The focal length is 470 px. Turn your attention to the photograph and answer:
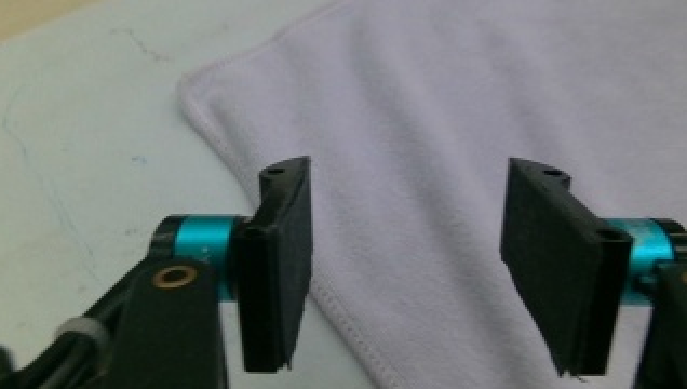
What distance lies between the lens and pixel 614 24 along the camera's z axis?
9.53 inches

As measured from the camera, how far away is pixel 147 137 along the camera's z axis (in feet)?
0.69

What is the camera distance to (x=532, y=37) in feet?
0.78

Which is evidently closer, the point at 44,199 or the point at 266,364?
the point at 266,364

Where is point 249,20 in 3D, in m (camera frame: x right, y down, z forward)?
(-0.050, -0.094, 0.250)

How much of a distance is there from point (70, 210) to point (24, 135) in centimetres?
5.1

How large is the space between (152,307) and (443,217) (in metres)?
0.14

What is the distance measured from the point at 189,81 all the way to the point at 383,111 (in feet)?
0.31

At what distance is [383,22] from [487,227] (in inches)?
5.01

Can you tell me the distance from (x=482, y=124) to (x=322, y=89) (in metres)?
0.08

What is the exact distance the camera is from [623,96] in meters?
0.22

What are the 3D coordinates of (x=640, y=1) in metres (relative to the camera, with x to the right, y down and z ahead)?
(0.168, -0.110, 0.252)

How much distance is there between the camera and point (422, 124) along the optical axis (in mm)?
211

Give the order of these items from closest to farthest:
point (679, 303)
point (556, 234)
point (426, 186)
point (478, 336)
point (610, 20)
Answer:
point (679, 303)
point (556, 234)
point (478, 336)
point (426, 186)
point (610, 20)

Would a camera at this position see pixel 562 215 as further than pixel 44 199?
No

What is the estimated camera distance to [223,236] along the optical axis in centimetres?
8.2

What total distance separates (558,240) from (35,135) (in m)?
0.22

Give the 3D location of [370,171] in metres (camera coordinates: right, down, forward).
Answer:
(0.012, -0.010, 0.198)

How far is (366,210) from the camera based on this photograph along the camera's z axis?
18.9cm

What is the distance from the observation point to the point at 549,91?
0.718ft

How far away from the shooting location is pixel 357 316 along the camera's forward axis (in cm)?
16.8

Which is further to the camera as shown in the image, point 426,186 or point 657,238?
point 426,186

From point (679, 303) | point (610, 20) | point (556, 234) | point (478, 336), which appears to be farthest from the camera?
point (610, 20)
